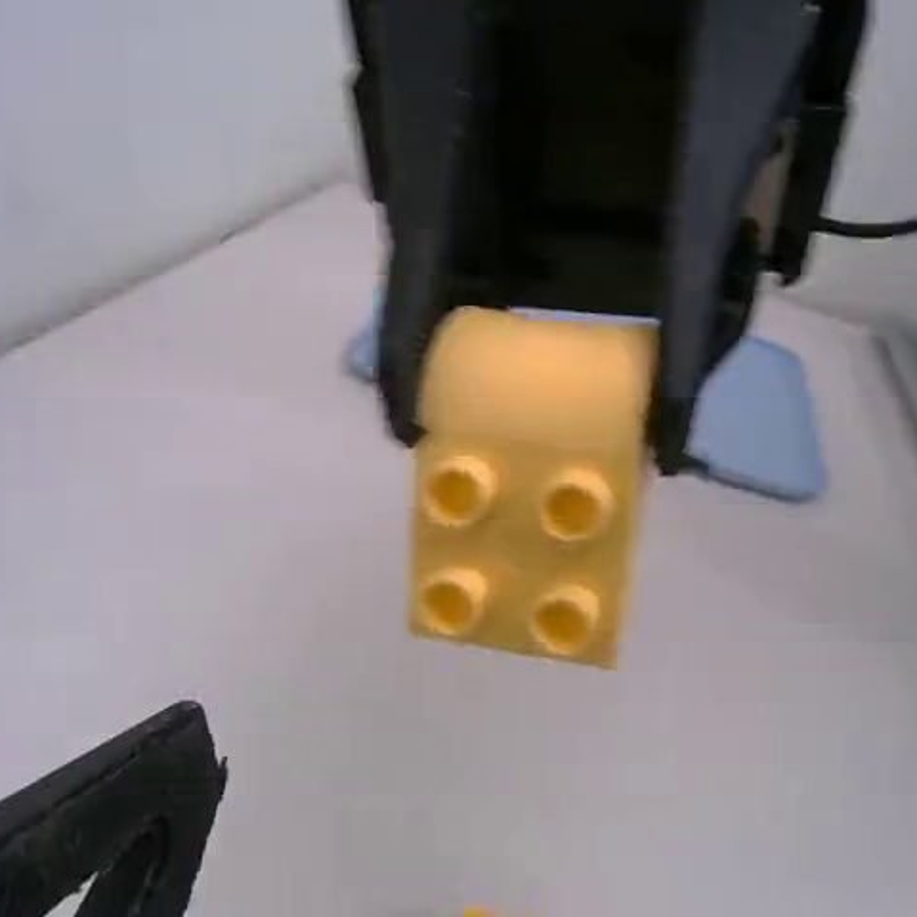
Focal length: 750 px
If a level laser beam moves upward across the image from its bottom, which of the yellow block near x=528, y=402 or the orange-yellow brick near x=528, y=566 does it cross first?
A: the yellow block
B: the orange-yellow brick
B: the orange-yellow brick
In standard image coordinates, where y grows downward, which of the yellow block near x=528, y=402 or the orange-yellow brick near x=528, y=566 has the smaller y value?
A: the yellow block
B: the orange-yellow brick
A: the yellow block
